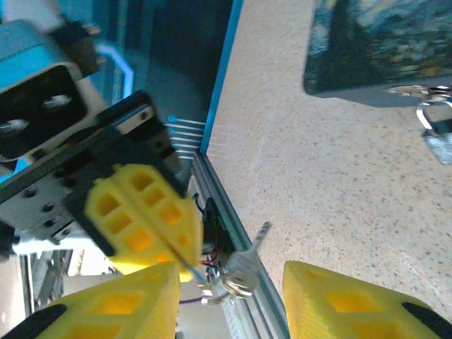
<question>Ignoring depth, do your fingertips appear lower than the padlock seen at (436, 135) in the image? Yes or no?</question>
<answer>Yes.</answer>
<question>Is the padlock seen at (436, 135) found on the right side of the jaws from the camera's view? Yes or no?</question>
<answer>Yes.</answer>
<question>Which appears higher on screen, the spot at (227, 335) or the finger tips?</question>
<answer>The finger tips.</answer>
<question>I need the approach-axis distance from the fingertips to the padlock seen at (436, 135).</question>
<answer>92 mm.</answer>
